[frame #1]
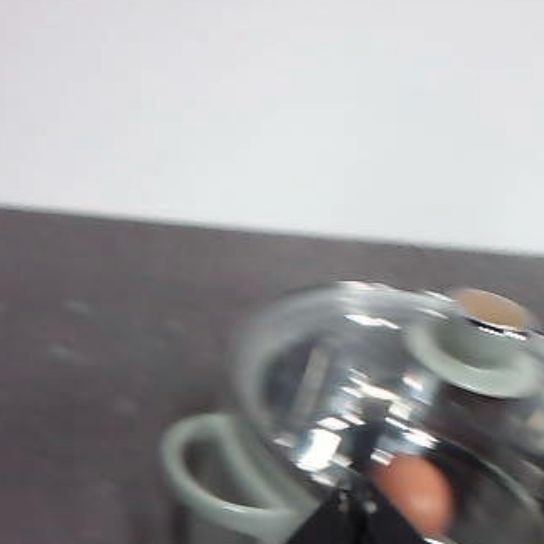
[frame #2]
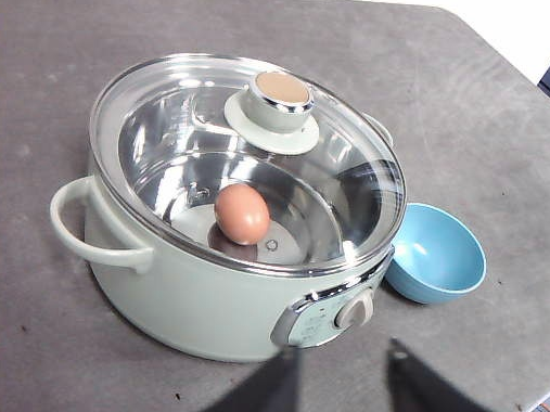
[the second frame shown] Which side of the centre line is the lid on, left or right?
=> Left.
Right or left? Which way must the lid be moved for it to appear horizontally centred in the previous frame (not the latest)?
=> Left.
